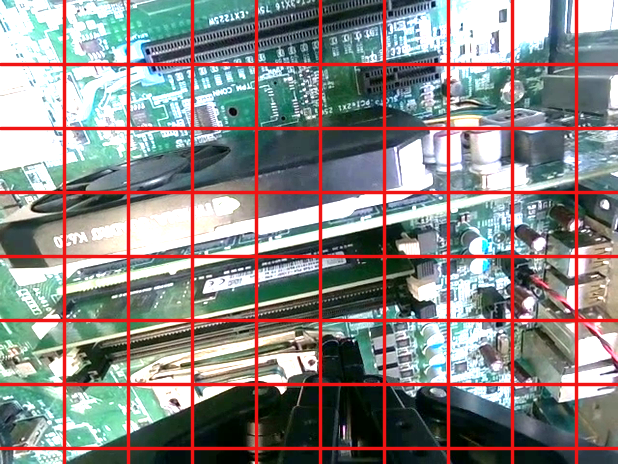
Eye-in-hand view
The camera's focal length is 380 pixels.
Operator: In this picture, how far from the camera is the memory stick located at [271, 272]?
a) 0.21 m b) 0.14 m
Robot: b
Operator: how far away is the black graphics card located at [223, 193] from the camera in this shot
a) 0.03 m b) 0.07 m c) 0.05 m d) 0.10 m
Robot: b
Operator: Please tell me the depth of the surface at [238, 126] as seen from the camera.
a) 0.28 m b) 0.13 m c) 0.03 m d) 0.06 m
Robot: b
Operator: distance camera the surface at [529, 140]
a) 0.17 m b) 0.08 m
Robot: b
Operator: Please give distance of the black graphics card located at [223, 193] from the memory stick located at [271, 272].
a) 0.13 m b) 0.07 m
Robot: b
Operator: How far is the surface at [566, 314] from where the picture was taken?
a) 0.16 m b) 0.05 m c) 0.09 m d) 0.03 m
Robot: a
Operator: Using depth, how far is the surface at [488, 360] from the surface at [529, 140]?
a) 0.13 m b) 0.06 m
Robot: a
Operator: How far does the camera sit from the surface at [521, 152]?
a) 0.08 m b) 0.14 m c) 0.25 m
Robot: a
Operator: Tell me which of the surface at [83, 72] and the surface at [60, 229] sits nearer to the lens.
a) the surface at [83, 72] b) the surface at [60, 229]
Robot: b
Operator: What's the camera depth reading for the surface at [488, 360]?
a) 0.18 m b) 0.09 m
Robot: a
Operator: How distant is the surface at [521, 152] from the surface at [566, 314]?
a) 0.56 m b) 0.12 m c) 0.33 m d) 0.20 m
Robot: b
